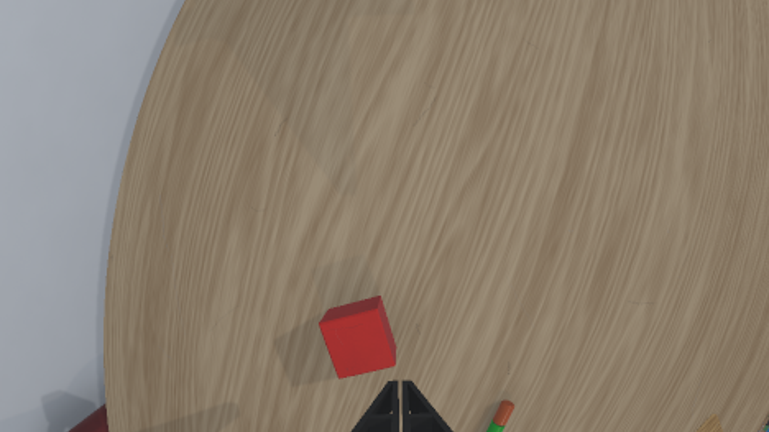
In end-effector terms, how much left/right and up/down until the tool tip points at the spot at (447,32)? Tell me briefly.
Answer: 2.5 centimetres right and 14.9 centimetres up, roughly.
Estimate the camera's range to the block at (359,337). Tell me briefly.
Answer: Maybe 15.7 centimetres.
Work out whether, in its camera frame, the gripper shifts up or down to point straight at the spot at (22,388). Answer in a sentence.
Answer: It's down.
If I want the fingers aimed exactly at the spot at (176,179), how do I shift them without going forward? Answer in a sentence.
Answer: Shift 12.4 centimetres left and 7.6 centimetres up.
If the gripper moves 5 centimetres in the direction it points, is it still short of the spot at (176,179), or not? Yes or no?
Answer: yes
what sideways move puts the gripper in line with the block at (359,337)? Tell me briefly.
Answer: 1.8 centimetres left, more or less.
